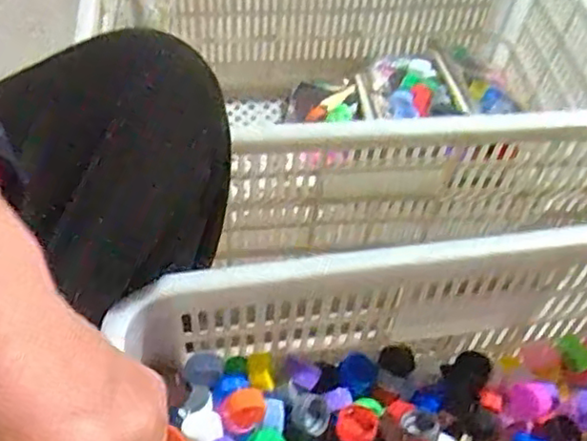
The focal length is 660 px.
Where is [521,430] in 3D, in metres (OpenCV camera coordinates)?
(0.208, 0.192, 0.636)

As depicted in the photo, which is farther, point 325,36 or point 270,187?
point 325,36

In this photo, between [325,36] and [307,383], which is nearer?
[307,383]

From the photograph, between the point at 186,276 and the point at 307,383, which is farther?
the point at 307,383

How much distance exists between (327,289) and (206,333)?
10.5cm

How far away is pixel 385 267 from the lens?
509mm

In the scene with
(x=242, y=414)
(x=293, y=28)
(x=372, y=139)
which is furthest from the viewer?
(x=293, y=28)

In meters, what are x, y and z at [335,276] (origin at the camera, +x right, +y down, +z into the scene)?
(0.031, 0.042, 0.507)

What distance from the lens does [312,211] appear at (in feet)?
2.34

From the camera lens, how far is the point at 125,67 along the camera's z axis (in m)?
0.44

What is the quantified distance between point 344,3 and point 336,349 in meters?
0.54

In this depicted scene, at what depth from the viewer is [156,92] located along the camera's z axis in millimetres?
456

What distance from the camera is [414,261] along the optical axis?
511 millimetres

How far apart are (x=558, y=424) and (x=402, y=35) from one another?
0.59 m

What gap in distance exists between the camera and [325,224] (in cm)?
73.9

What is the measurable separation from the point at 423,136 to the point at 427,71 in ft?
1.23

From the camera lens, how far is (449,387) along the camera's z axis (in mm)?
634

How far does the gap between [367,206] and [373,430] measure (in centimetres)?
24.6

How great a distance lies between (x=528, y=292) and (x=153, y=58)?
36.4 centimetres

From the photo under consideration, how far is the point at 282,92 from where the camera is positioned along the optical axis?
101.5cm

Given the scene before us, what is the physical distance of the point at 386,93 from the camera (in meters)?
0.94

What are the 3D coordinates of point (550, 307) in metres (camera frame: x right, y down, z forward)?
(0.223, 0.076, 0.602)

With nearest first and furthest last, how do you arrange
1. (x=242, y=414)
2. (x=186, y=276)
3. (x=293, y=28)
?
(x=186, y=276) → (x=242, y=414) → (x=293, y=28)
